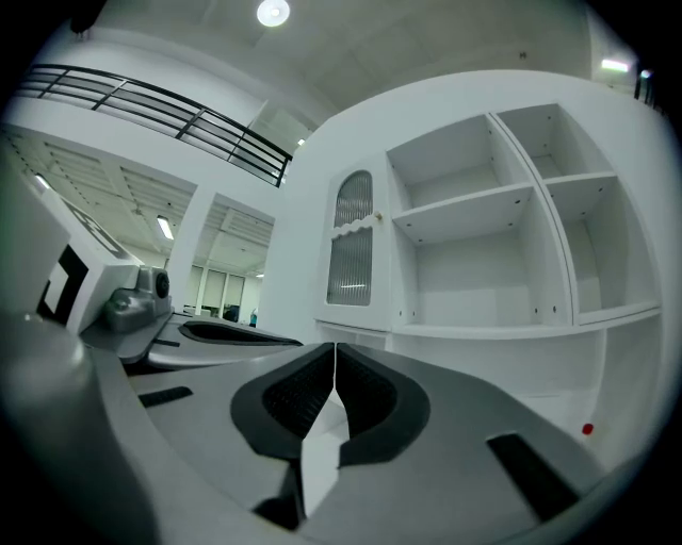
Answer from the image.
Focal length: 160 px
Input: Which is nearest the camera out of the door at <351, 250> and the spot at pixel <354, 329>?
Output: spot at pixel <354, 329>
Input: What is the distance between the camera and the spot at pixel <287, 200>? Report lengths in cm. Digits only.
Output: 177.7
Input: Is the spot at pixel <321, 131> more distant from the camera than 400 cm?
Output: No
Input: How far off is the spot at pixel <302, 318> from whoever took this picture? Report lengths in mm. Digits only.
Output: 1035
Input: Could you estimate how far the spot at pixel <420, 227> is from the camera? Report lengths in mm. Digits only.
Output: 471
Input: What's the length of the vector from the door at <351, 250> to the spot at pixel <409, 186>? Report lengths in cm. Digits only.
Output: 47.2
